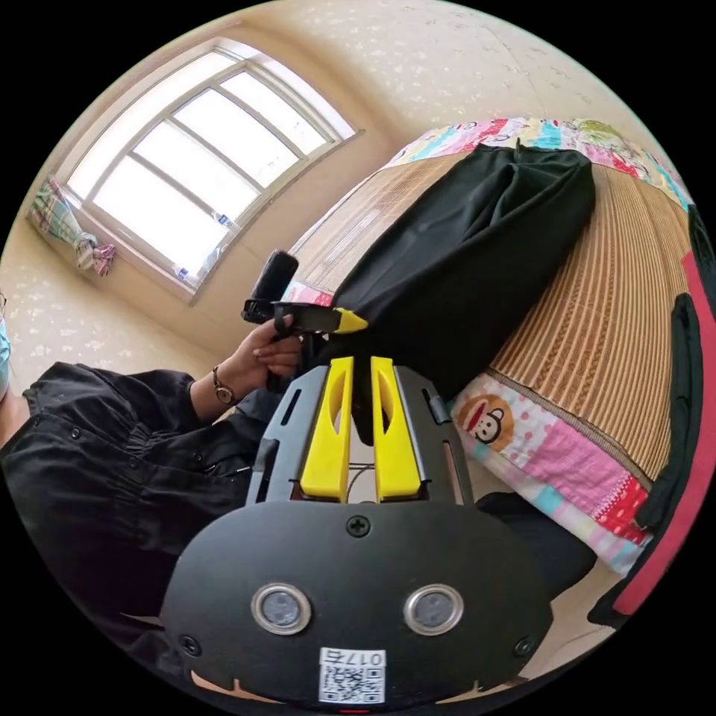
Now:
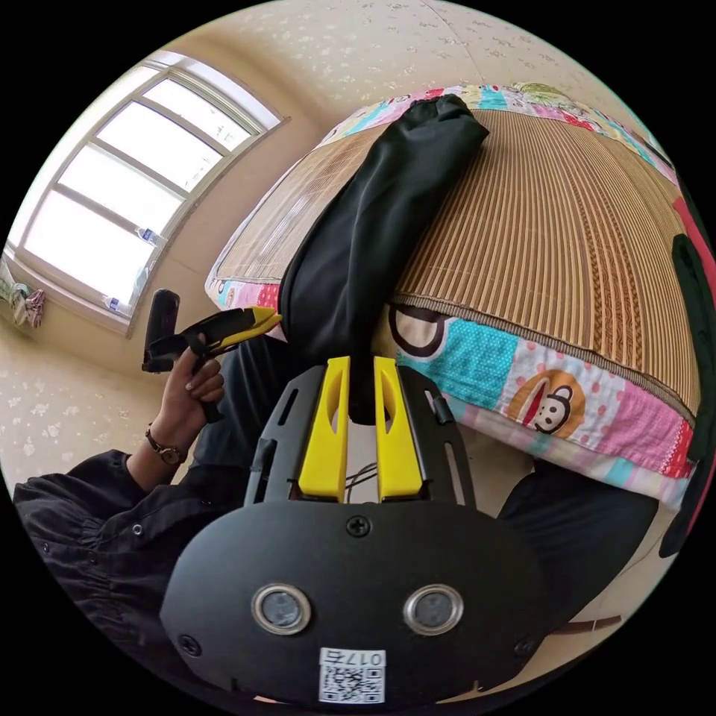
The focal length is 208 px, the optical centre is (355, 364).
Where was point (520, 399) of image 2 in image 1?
[465, 411]
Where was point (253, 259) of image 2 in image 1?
[319, 264]
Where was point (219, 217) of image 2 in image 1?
[291, 216]
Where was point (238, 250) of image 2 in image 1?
[304, 254]
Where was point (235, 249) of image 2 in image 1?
[302, 252]
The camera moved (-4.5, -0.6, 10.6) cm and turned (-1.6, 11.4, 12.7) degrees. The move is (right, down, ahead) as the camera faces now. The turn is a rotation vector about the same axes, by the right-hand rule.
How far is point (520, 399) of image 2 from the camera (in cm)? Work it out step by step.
Match in image 1: (465, 411)
Lens distortion: too large to triangulate
Estimated depth ~ 14.1 cm
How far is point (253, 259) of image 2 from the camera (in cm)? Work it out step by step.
Match in image 1: (319, 264)
Lens distortion: too large to triangulate
Estimated depth ~ 48.4 cm
